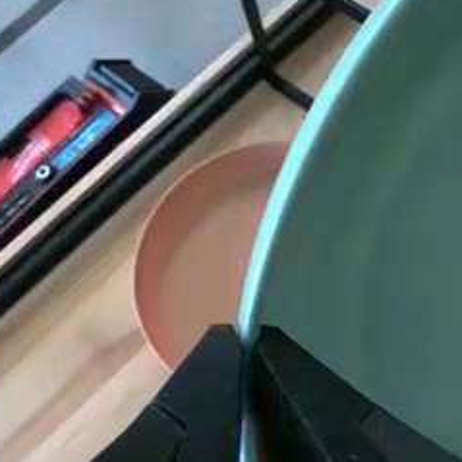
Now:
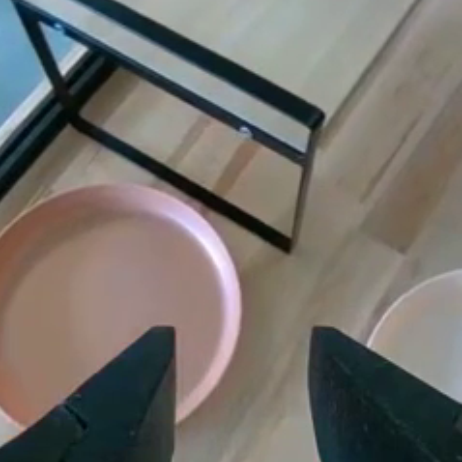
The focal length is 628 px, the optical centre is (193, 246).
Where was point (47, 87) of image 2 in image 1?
[246, 40]
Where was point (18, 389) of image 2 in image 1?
[171, 333]
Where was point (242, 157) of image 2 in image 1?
hidden
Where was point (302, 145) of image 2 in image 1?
out of view
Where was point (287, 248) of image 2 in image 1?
out of view
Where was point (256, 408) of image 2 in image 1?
hidden
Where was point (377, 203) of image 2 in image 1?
out of view
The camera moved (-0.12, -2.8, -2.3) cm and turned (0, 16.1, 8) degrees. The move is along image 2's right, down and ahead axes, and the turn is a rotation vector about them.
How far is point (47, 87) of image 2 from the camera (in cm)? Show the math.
Same point in image 1: (246, 40)
Lens distortion: small
Corrected for the turn = (246, 40) rotated by (0, -16.1, -8) degrees = (38, 42)
Shift in y = 42 - 87 = -45 px
Pixels from centre = 42 - 246 = -204 px
Depth = (focal length × move down - pixels from centre × move ahead) / shift = (628 × (-2.8) - (-204) × (-2.3)) / (-45) = (-1758.4 - 469.2) / (-45) = -2227.6 / (-45) = 49.5 cm
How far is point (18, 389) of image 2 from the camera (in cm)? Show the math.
Same point in image 1: (171, 333)
Lens distortion: small
Corrected for the turn = (171, 333) rotated by (0, -16.1, -8) degrees = (2, 352)
Shift in y = 352 - 389 = -37 px
Pixels from centre = 352 - 246 = 106 px
Depth = (focal length × move down - pixels from centre × move ahead) / shift = (628 × (-2.8) - 106 × (-2.3)) / (-37) = (-1758.4 - (-243.8)) / (-37) = -1514.6 / (-37) = 40.9 cm
